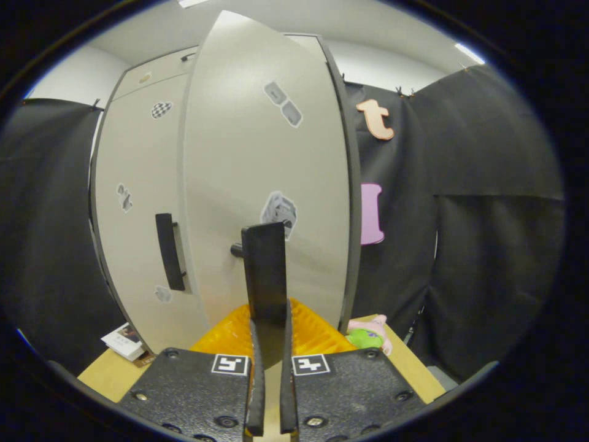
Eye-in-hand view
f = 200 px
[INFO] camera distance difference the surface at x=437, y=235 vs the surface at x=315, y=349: 29.3 in
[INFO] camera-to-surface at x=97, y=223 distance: 9.3 in
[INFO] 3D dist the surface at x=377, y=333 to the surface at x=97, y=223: 31.0 in
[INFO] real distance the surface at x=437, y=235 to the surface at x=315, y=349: 40.4 in
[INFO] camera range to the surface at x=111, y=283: 10.2 in
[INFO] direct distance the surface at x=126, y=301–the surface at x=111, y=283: 2.1 in
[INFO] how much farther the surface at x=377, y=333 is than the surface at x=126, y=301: 9.2 in
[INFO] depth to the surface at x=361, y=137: 30.1 in
